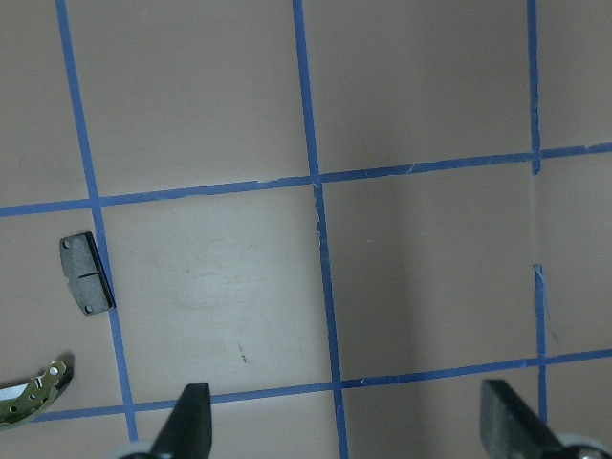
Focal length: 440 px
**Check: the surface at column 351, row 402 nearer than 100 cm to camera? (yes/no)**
yes

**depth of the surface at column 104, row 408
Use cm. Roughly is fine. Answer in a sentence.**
Looking through the camera, the surface at column 104, row 408 is about 51 cm away.

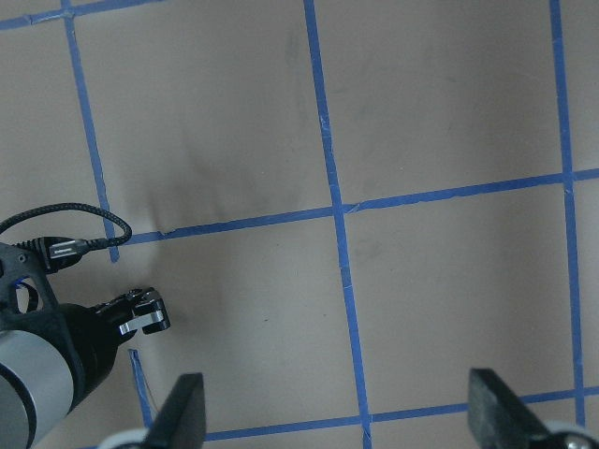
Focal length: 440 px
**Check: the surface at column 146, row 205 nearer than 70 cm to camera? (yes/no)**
yes

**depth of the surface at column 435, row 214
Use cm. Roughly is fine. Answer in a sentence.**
Looking through the camera, the surface at column 435, row 214 is about 46 cm away.

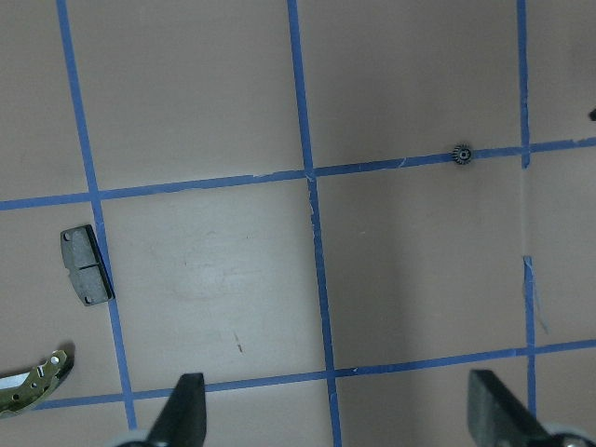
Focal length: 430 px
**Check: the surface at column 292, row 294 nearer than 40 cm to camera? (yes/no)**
no

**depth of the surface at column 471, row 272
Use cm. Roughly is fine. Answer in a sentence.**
Looking through the camera, the surface at column 471, row 272 is about 50 cm away.

